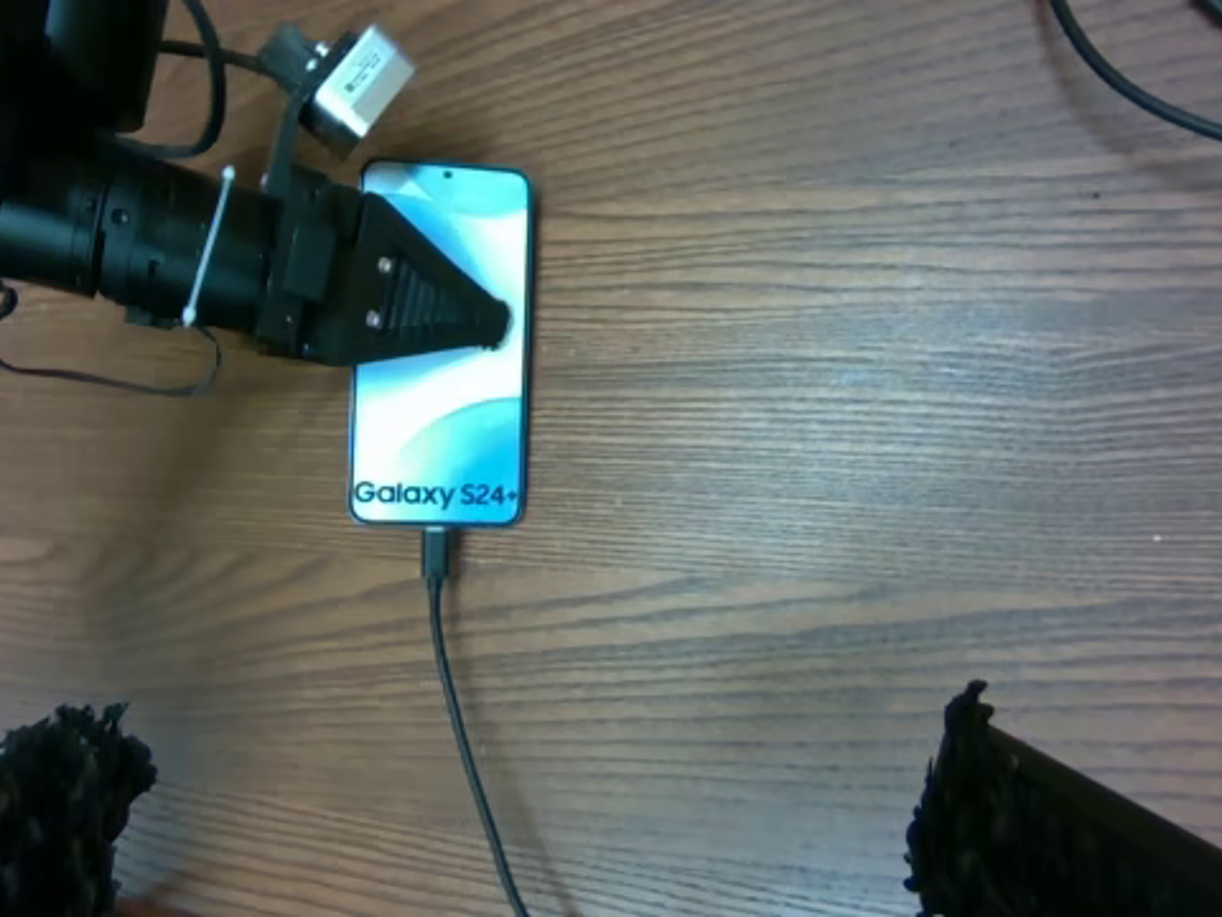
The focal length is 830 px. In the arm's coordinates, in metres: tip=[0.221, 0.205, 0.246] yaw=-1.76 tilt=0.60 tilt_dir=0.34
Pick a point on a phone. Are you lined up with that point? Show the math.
Phone: at (436, 403)
Going straight down, the gripper lands at: (741, 587)
Offset right in the image ≈ -0.128 m
Offset up in the image ≈ 0.077 m
Image right, in the arm's axes = (cos(yaw), sin(yaw)) = (cos(-1.76), sin(-1.76)) = (-0.188, -0.982)
Image up, in the arm's axes = (-sin(yaw), cos(yaw)) = (0.982, -0.188)
Move = offset right × image right + offset up × image up = -0.128 × (-0.188, -0.982) + 0.077 × (0.982, -0.188) = (0.100, 0.111) m
New position = tip + move = (0.221, 0.205) + (0.100, 0.111) = (0.321, 0.316) m
Distance to move = √(0.100² + 0.111²) = 0.149 m
Lined up (within 0.02 m)? 0.149 ≥ 0.02, so no
